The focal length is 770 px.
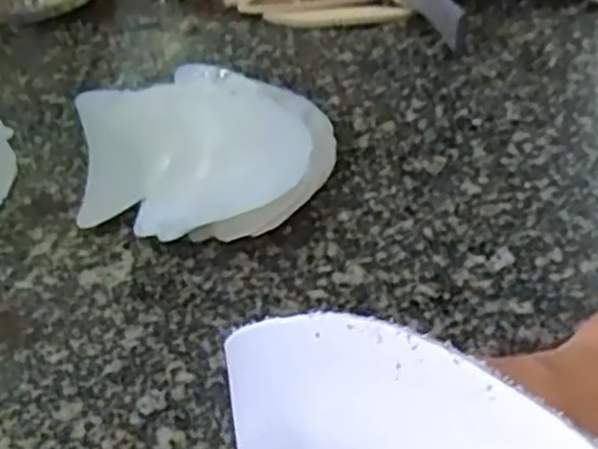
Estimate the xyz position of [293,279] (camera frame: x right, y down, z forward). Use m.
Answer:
(-0.002, 0.023, 0.322)

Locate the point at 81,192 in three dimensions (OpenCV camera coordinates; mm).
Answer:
(-106, -16, 369)

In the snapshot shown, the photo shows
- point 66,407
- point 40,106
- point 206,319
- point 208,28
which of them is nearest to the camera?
point 66,407

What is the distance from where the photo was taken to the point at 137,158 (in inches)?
14.87

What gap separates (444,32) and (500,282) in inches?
7.60

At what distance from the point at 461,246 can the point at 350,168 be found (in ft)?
0.233

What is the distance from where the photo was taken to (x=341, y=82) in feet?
1.415

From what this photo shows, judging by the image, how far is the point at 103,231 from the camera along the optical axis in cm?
34.5

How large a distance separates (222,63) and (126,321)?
0.193m

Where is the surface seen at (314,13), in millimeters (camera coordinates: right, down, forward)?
(10, -132, 488)

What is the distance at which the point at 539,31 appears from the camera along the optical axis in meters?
0.460

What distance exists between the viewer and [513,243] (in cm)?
33.3

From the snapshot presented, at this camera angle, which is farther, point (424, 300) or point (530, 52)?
point (530, 52)

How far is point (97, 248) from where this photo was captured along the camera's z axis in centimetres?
33.9

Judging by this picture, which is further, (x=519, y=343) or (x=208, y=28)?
(x=208, y=28)

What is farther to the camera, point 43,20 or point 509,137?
point 43,20

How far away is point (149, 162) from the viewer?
0.374 metres

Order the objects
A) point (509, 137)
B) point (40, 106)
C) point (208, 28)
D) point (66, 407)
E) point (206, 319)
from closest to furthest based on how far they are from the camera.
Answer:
point (66, 407) → point (206, 319) → point (509, 137) → point (40, 106) → point (208, 28)

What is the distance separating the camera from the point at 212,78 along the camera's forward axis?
0.424 m

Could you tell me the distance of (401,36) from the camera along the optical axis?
0.465 meters

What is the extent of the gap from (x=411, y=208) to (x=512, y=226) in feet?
0.142

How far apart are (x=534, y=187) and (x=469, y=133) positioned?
47 mm

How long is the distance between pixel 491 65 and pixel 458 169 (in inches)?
3.82
